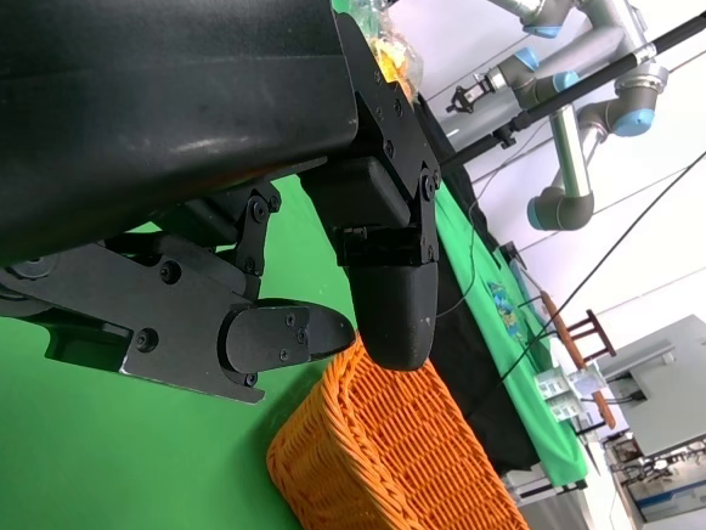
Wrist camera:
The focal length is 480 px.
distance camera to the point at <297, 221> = 53 centimetres
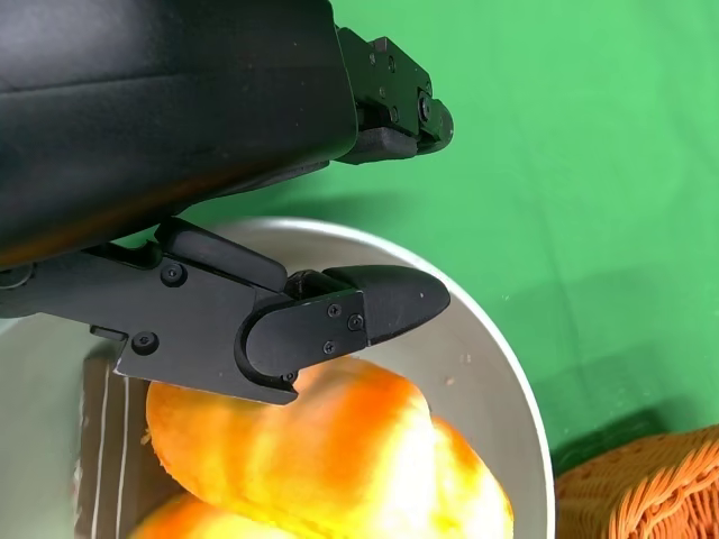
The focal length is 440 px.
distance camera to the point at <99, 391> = 19 centimetres
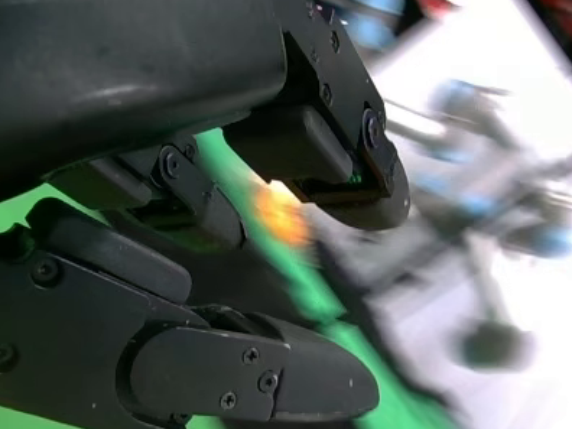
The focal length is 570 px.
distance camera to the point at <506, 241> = 160 centimetres
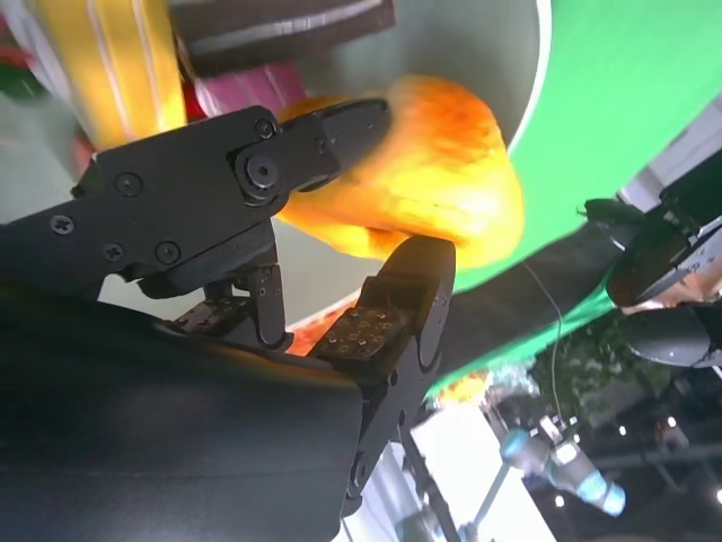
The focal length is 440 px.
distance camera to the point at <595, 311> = 103 centimetres
